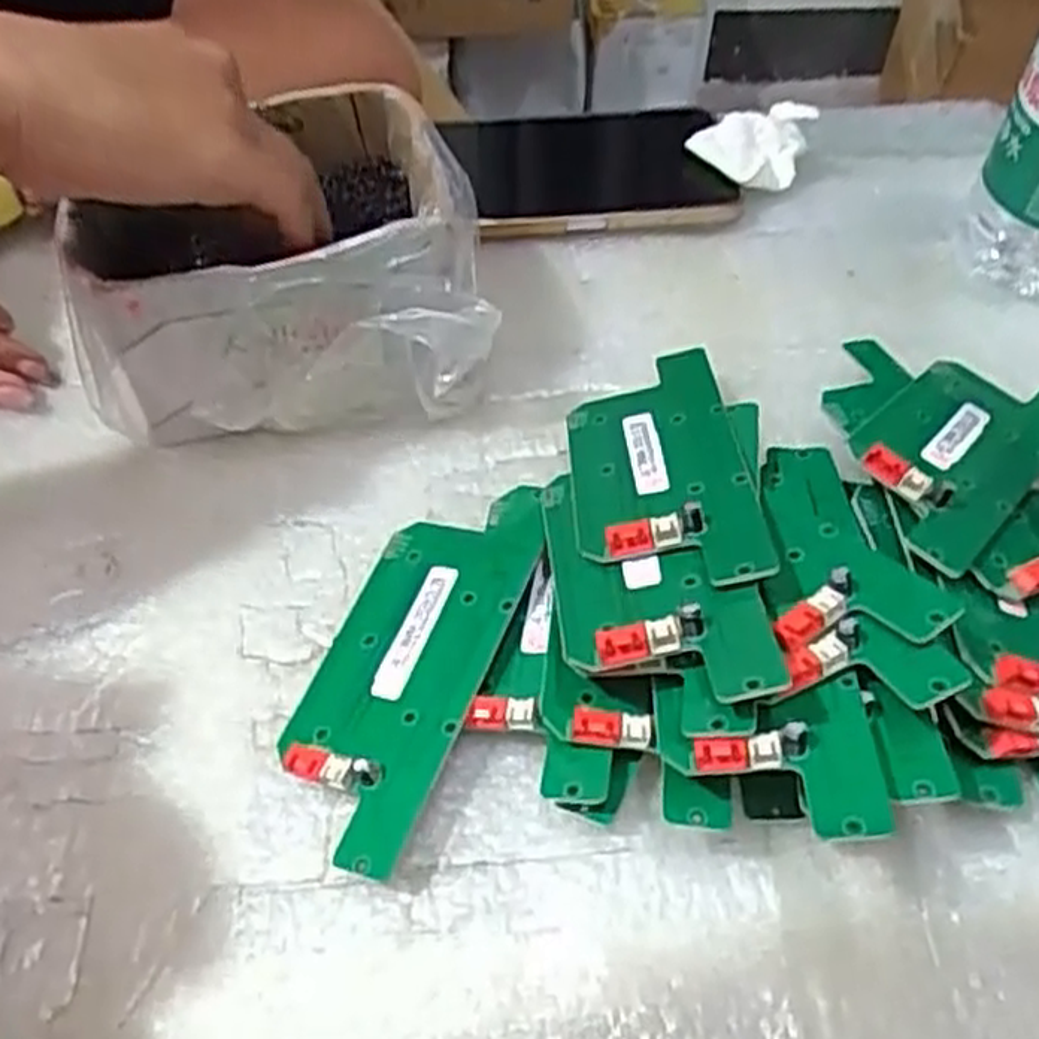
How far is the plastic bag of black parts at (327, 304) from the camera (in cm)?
38.8
